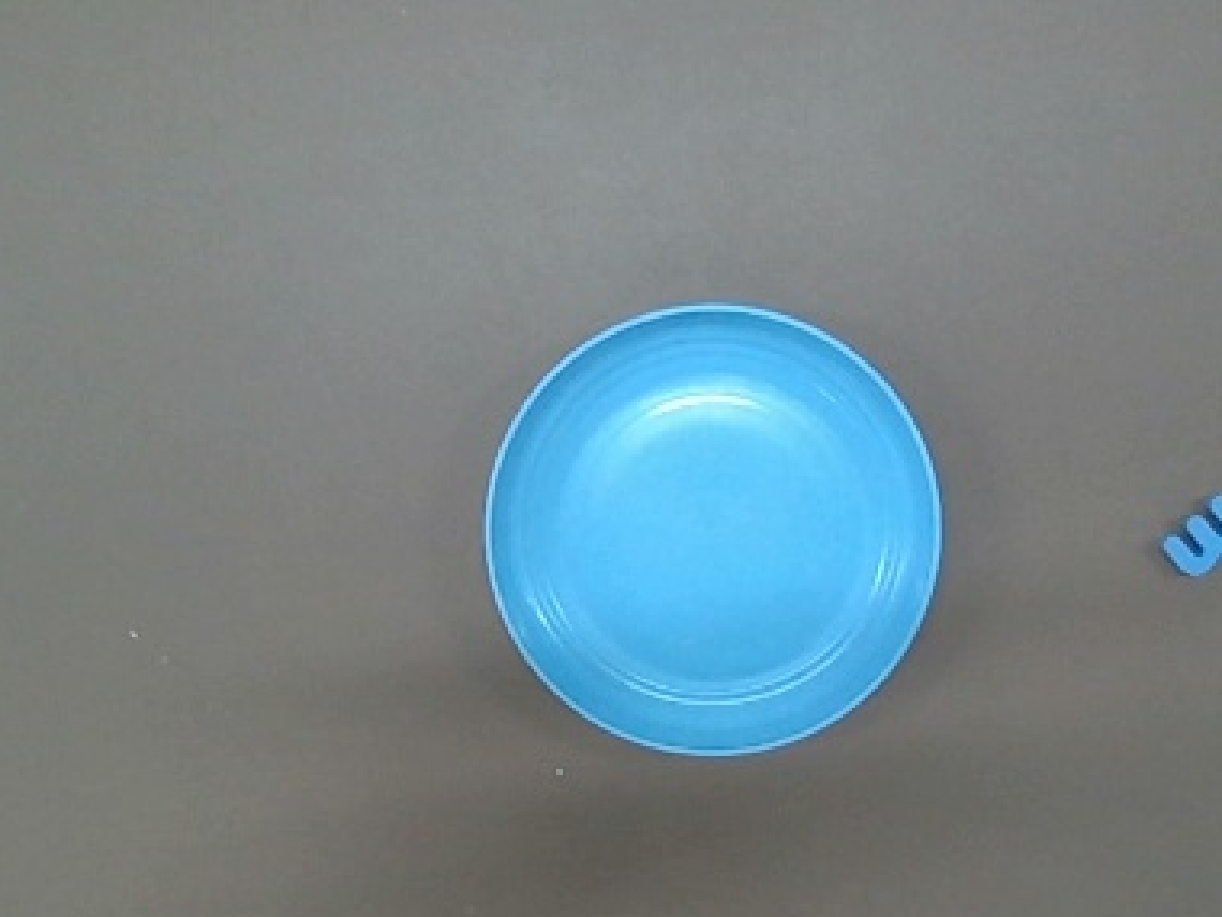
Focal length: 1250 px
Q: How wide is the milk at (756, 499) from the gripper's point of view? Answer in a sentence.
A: I don't see the milk anywhere in the frame.
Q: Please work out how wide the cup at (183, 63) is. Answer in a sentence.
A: I don't see the cup anywhere in the frame.
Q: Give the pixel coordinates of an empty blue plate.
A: (718, 529)
